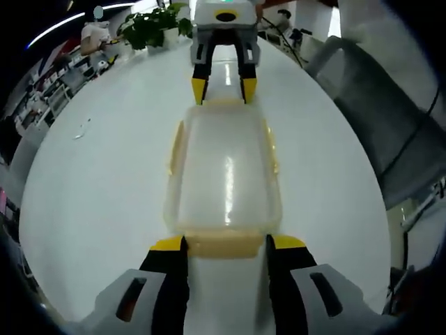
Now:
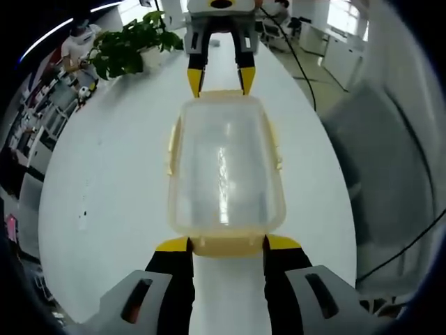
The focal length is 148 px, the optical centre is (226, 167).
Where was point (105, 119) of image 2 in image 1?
[126, 72]
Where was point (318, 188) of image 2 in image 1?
[303, 91]
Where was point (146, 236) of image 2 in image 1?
[148, 111]
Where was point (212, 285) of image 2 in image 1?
[207, 135]
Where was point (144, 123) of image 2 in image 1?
[164, 66]
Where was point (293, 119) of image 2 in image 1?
[280, 65]
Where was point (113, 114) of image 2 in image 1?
[134, 68]
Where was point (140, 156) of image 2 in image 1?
[158, 77]
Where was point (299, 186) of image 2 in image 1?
[287, 87]
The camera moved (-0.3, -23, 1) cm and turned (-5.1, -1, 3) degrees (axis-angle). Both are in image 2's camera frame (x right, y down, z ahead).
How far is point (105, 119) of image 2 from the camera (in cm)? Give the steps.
Match in image 1: (126, 72)
Lens distortion: too large to triangulate
Depth ≈ 35.8 cm
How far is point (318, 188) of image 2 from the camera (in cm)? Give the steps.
Match in image 1: (303, 91)
Lens distortion: too large to triangulate
Depth ≈ 22.8 cm
